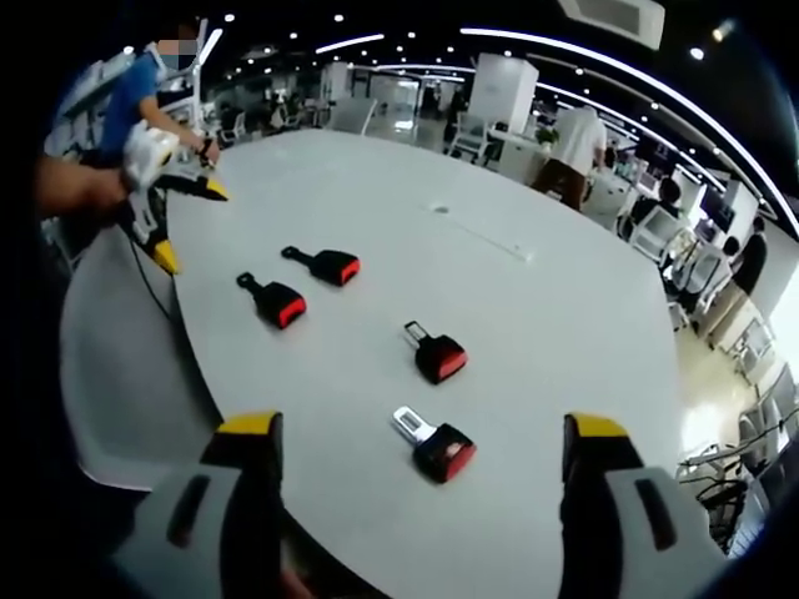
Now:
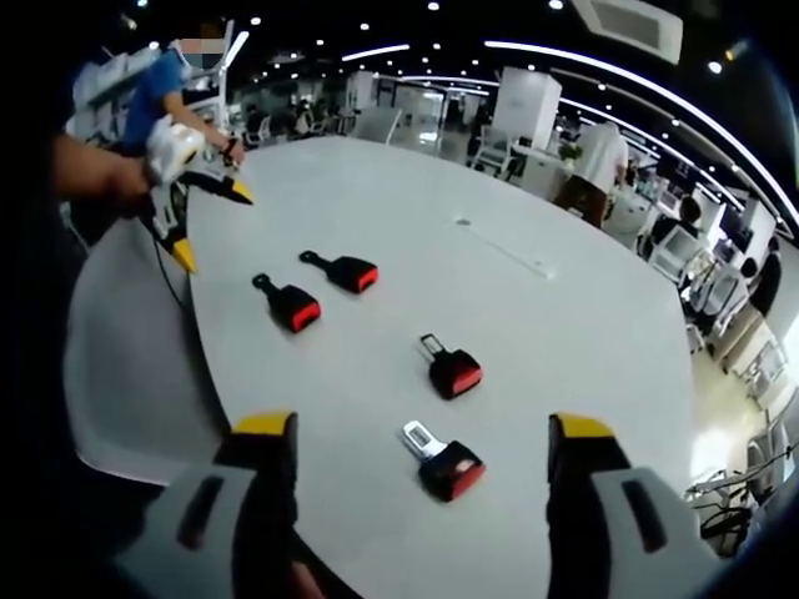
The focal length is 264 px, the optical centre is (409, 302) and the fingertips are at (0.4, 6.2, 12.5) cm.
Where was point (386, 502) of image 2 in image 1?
[382, 487]
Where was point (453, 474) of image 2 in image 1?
[445, 457]
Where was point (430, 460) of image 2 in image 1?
[422, 444]
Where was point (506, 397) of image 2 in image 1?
[490, 379]
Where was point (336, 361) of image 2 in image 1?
[323, 354]
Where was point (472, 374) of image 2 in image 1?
[457, 358]
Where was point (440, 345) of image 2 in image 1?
[424, 331]
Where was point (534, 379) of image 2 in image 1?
[518, 361]
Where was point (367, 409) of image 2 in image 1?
[357, 399]
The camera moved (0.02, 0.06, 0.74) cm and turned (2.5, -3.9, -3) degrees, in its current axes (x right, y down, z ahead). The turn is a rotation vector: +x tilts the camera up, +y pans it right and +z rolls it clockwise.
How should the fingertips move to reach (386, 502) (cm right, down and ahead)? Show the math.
Match in image 1: (382, 487)
Lens distortion: too large to triangulate
Depth ≈ 19.3 cm
Right of the camera ≈ -2.2 cm
Down from the camera ≈ 18.6 cm
Offset = (right, down, depth) - fingertips = (-2.2, 18.6, 19.3) - (0.4, 6.2, 12.5) = (-2.6, 12.4, 6.8) cm
Between the fingers? no
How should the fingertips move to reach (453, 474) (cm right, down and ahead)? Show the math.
Match in image 1: (445, 457)
Lens distortion: too large to triangulate
Depth ≈ 19.1 cm
Right of the camera ≈ 3.8 cm
Down from the camera ≈ 15.0 cm
Offset = (right, down, depth) - fingertips = (3.8, 15.0, 19.1) - (0.4, 6.2, 12.5) = (3.4, 8.8, 6.6) cm
Between the fingers? no
